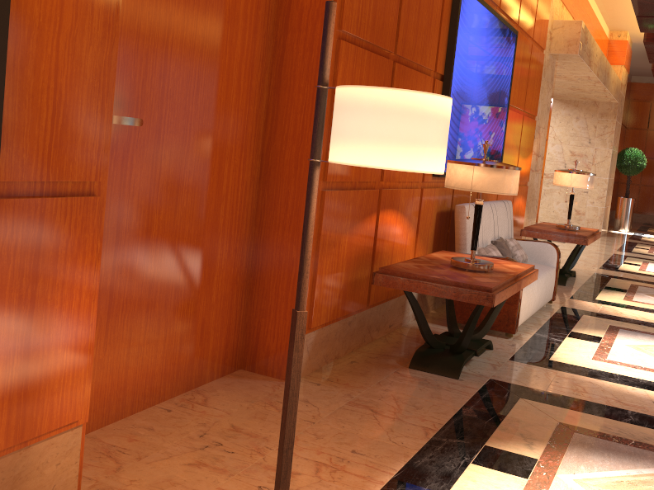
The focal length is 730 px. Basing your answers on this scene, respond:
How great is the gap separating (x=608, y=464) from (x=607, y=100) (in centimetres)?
1231

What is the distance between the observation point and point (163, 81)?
10.4 ft

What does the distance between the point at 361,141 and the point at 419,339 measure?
3570mm

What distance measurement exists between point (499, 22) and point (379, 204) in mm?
2739

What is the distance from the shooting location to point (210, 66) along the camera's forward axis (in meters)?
3.43

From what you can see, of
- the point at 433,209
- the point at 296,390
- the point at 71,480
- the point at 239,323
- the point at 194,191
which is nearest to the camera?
the point at 296,390

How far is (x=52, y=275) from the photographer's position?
229cm

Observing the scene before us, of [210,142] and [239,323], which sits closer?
[210,142]

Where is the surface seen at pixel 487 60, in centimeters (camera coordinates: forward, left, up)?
(619, -138, 159)

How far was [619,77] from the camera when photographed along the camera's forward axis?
1440 centimetres

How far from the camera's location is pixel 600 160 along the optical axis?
14704 millimetres

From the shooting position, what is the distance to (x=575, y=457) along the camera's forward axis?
10.9 feet

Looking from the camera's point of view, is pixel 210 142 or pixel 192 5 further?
pixel 210 142

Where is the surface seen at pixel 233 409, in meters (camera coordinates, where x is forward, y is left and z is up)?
(3.52, 0.44, -0.77)

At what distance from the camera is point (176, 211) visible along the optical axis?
3.38 m

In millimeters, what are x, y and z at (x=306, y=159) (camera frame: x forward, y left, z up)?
(3837, 106, 450)

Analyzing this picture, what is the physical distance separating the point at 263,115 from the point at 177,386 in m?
1.46

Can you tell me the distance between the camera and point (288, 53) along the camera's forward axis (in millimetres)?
3835

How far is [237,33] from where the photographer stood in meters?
3.58

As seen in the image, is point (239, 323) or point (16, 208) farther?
point (239, 323)

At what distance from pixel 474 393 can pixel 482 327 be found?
0.87m

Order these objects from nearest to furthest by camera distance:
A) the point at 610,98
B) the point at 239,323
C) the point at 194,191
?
1. the point at 194,191
2. the point at 239,323
3. the point at 610,98

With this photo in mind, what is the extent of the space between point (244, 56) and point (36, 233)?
5.83 ft
